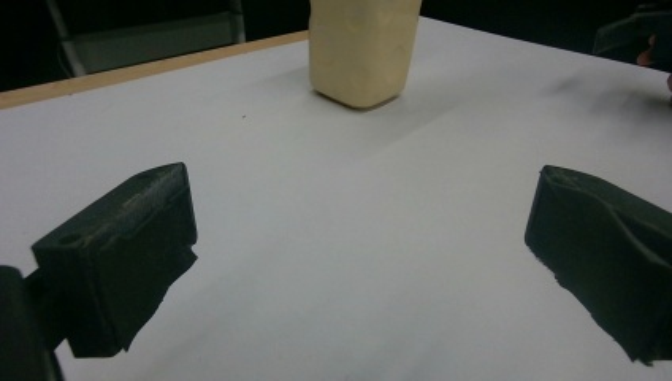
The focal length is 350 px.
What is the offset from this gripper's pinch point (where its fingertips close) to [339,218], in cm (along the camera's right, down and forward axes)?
(-0.8, 1.6, 10.7)

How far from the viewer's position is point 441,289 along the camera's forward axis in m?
0.181

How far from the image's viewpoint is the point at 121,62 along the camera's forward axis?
148.4 cm

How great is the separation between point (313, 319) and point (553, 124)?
317mm

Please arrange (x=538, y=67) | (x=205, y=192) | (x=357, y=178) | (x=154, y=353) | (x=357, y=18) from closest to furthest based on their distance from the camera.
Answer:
(x=154, y=353) → (x=205, y=192) → (x=357, y=178) → (x=357, y=18) → (x=538, y=67)

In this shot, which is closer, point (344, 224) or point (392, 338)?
point (392, 338)

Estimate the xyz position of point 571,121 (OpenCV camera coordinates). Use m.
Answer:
(0.239, -0.071, 0.348)

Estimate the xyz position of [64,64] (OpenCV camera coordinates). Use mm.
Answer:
(-1067, -495, 1338)

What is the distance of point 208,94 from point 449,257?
284 millimetres

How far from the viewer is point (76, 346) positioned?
0.060 m

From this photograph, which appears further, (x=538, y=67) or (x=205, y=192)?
(x=538, y=67)

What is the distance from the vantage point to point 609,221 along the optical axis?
0.218ft

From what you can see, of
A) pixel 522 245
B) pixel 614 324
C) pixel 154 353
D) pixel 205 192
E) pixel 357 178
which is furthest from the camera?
pixel 357 178

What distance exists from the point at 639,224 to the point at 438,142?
0.246 meters

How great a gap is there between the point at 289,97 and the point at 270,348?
0.264 metres

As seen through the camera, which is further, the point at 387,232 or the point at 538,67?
the point at 538,67

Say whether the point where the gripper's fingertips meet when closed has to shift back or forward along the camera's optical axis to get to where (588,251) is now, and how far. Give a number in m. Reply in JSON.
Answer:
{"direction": "back", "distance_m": 0.041}

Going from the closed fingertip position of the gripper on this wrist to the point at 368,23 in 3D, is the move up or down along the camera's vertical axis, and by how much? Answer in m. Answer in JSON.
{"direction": "up", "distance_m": 0.139}

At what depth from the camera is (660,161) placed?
11.71 inches

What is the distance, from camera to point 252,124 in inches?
12.03

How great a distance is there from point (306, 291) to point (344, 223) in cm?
5.5

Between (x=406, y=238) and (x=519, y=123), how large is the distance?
0.700 feet

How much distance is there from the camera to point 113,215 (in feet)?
0.205

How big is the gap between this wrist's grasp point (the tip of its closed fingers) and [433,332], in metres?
0.090

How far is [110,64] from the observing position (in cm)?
145.6

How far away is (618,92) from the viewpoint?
16.24 inches

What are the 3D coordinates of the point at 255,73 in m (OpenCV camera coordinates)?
(-0.094, -0.137, 0.403)
